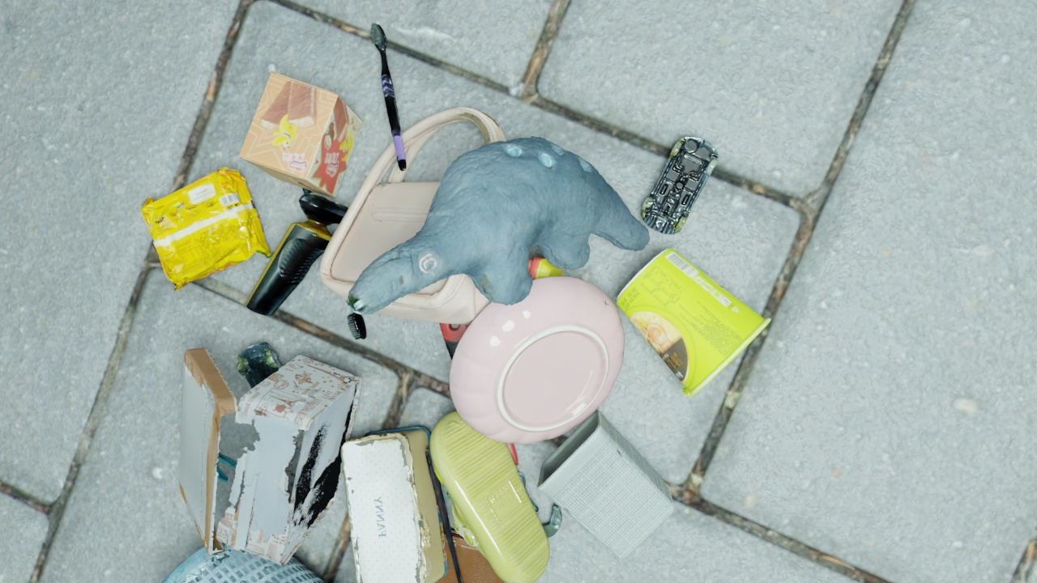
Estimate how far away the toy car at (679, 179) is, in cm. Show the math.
Edge pixels: (702, 137), (653, 229)
Real size across the view ≈ 10.8 cm
Size in pixels = √((702 − 653)² + (229 − 137)²) = 104 px
Focal length ≈ 740 px
Distance from the camera = focal length × real size ÷ size in pixels = 740 × 10.8 ÷ 104 = 76.8 cm
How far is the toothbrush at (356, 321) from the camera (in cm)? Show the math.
Edge pixels: (307, 189), (366, 338)
Real size across the view ≈ 18.0 cm
Size in pixels = √((366 − 307)² + (338 − 189)²) = 160 px
Distance from the camera = focal length × real size ÷ size in pixels = 740 × 18.0 ÷ 160 = 83.2 cm
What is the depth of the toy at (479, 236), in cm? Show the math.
Edge pixels: (349, 305), (617, 192)
Real size across the view ≈ 26.0 cm
Size in pixels = √((617 − 349)² + (305 − 192)²) = 291 px
Distance from the camera = focal length × real size ÷ size in pixels = 740 × 26.0 ÷ 291 = 66.1 cm
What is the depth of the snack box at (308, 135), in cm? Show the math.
Edge pixels: (253, 116), (351, 153)
Real size across the view ≈ 11.1 cm
Size in pixels = √((351 − 253)² + (153 − 116)²) = 105 px
Distance from the camera = focal length × real size ÷ size in pixels = 740 × 11.1 ÷ 105 = 78.2 cm
